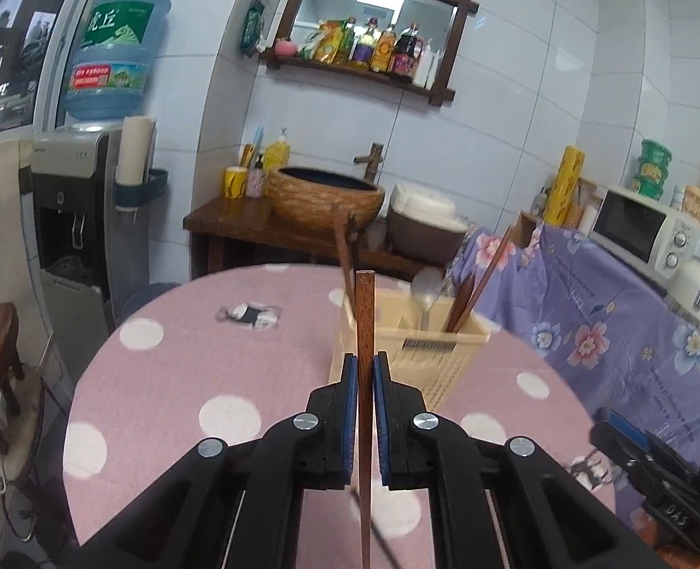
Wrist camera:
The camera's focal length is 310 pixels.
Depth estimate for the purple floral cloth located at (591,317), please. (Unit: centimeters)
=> Around 76.1 centimeters
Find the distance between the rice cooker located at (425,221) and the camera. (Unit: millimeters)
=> Around 803 millimeters
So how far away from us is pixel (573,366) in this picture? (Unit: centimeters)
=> Around 75.5 centimeters
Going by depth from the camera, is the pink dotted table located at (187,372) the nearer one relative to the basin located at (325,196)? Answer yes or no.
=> Yes
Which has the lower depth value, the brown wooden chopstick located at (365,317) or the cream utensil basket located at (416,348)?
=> The brown wooden chopstick
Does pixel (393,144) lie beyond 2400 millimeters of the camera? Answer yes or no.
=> No
